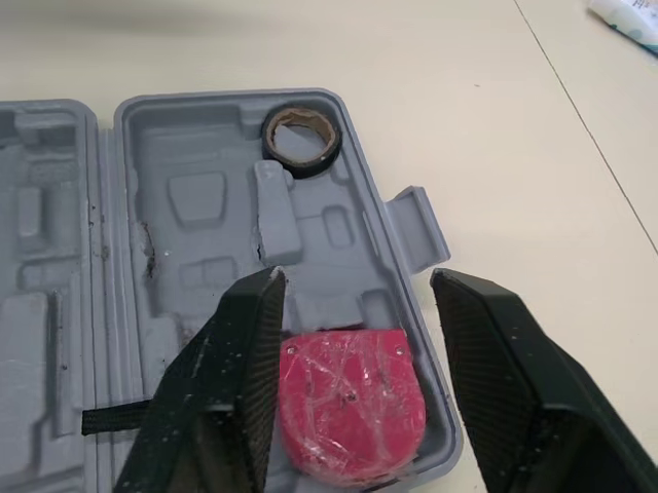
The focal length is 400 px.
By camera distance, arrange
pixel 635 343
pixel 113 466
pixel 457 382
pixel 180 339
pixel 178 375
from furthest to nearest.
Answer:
pixel 635 343
pixel 180 339
pixel 113 466
pixel 457 382
pixel 178 375

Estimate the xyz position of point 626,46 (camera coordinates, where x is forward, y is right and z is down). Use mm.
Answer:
(350, 262, -178)

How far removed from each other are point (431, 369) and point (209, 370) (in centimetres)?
13.5

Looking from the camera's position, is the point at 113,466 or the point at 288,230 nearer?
the point at 113,466

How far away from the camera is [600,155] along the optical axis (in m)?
0.283

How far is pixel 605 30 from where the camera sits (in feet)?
1.162

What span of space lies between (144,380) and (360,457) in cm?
8.7

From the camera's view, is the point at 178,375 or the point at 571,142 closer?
the point at 178,375

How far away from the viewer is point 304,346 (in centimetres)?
16.5

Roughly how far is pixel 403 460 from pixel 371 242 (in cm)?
9.6

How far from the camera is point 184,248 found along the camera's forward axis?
0.601 feet

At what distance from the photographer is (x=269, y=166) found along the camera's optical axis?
20.3cm

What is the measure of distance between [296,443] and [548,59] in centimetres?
34.0

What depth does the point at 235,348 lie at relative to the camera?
6.5 centimetres

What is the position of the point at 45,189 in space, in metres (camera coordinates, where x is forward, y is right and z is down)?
(0.181, -0.130, -0.027)

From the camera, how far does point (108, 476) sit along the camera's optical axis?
13.4 cm

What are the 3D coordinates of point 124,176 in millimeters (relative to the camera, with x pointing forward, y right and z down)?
(187, -97, -34)

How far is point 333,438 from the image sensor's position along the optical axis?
0.146m

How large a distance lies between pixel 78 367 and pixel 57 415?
0.017 meters

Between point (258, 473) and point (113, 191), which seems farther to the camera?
point (113, 191)

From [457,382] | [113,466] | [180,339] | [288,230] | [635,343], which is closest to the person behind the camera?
[457,382]

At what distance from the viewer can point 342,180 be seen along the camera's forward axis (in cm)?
21.3
